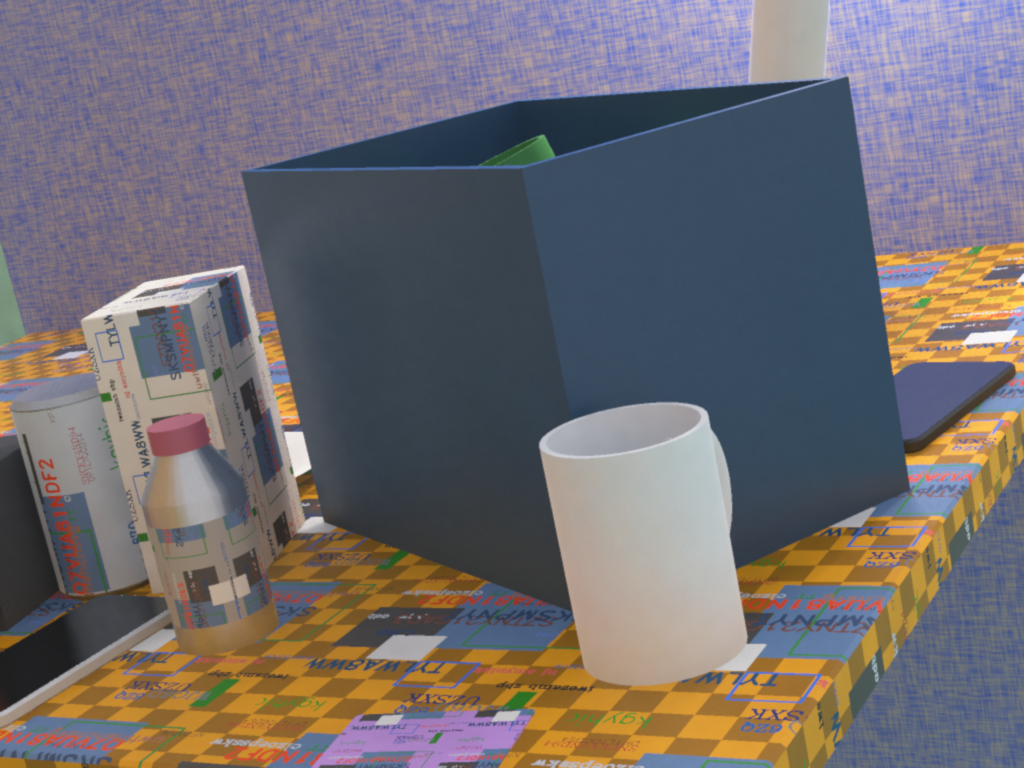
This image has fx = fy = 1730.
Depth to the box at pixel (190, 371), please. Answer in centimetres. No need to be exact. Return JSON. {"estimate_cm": 95}
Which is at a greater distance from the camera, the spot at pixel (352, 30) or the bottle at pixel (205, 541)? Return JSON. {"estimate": "spot at pixel (352, 30)"}
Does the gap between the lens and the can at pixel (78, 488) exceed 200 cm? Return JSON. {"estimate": false}
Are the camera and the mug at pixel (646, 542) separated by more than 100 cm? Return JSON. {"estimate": false}
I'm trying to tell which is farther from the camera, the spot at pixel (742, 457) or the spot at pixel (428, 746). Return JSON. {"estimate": "spot at pixel (742, 457)"}
